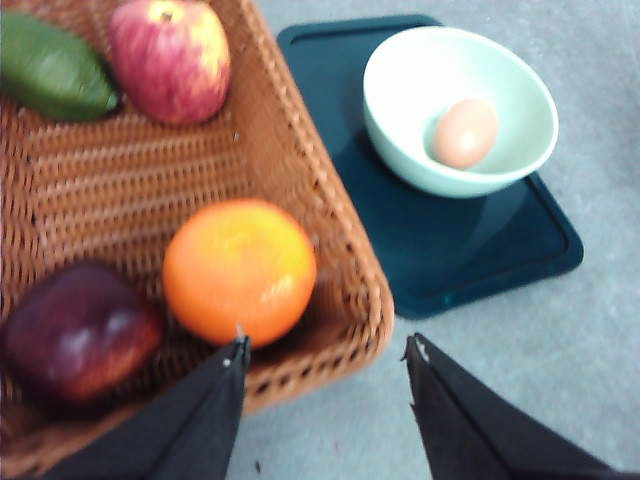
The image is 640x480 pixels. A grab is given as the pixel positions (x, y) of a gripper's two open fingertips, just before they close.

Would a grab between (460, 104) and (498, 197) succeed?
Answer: No

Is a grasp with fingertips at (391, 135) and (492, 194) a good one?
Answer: No

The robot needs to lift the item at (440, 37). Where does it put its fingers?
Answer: [[422, 126], [525, 188]]

